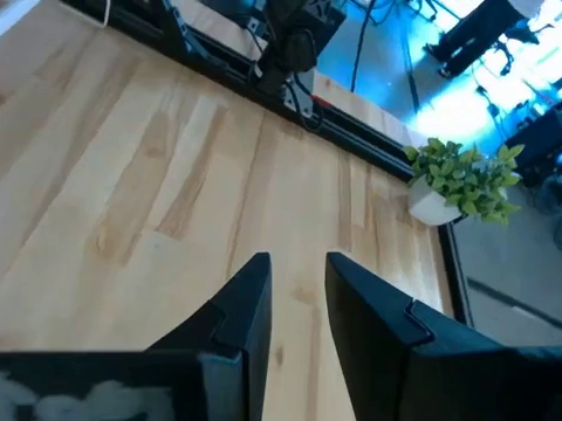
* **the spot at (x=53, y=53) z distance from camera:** 0.44 m
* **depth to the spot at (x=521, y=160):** 3.19 m
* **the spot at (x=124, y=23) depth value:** 0.52 m
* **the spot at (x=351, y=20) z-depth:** 3.28 m
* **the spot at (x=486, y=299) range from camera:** 2.15 m
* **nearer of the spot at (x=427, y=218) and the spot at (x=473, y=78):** the spot at (x=427, y=218)
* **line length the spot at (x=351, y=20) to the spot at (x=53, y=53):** 3.31 m
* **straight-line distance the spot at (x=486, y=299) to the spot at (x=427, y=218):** 1.83 m
